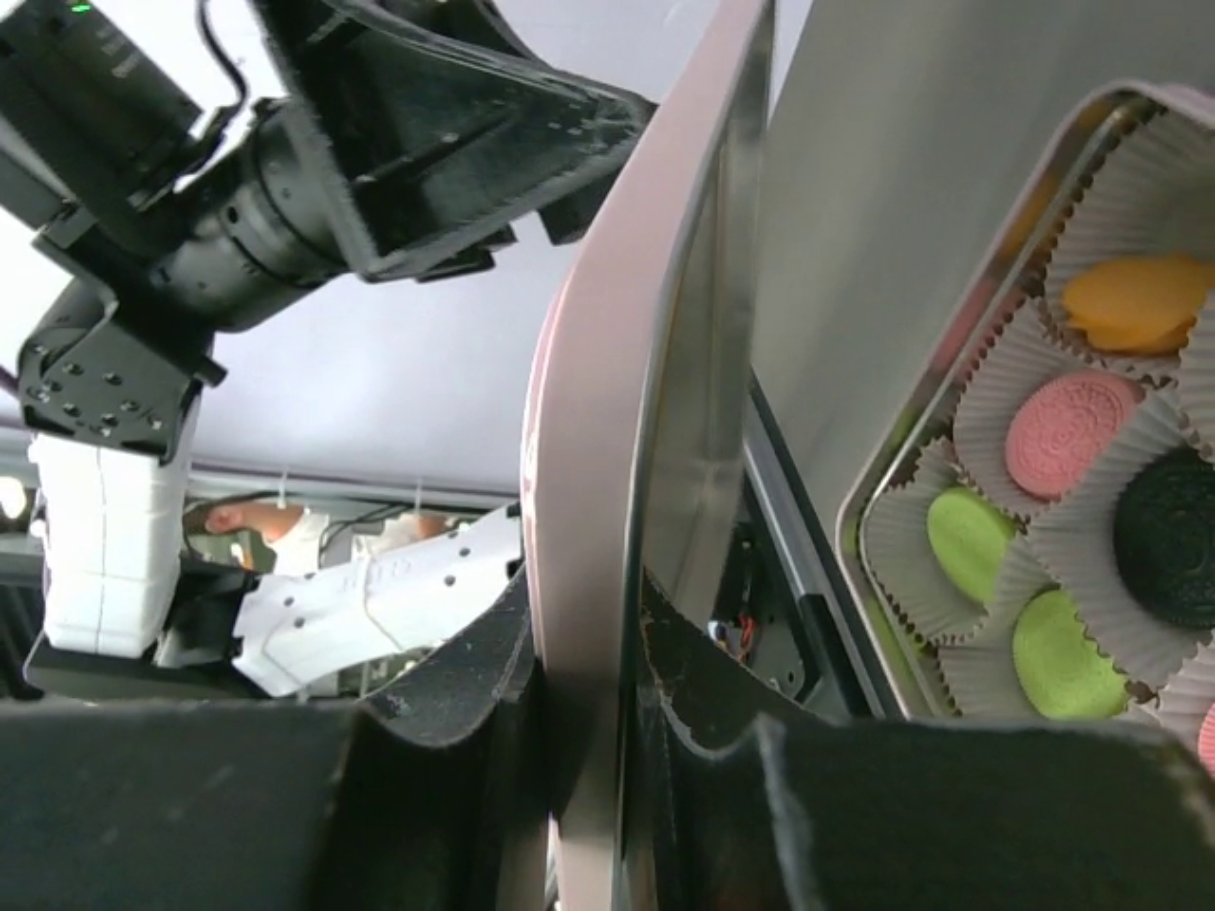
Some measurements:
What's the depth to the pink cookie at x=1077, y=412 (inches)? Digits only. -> 8.7
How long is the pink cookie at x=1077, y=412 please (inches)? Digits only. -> 1.7
